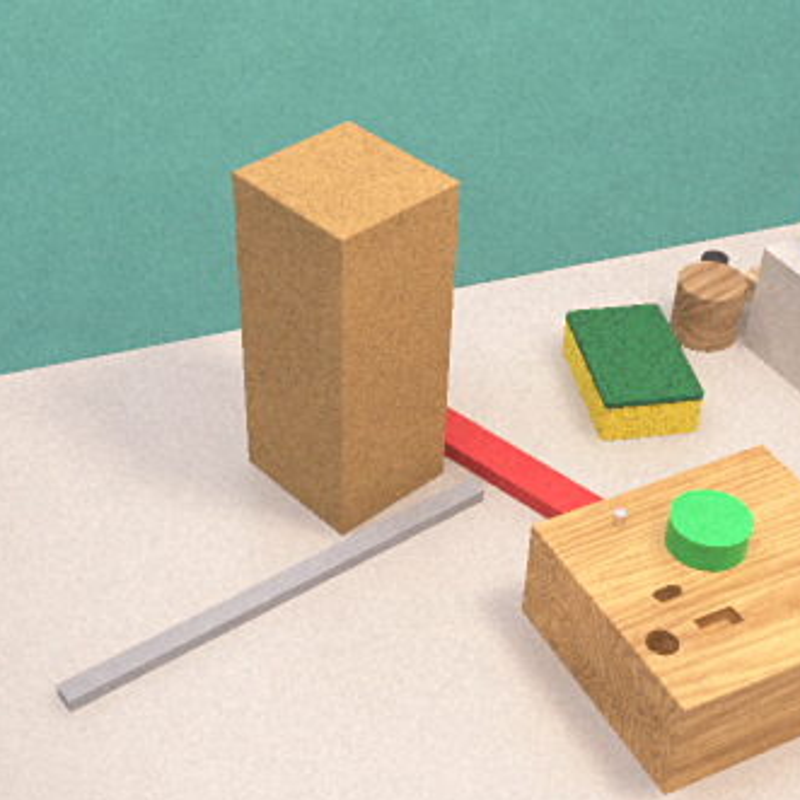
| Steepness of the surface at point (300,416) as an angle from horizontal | 90 deg |
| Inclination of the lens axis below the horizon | 40 deg |
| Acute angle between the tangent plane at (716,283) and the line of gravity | 90 deg |
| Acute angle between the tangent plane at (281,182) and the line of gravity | 89 deg |
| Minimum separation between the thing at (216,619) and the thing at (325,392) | 0.9 centimeters |
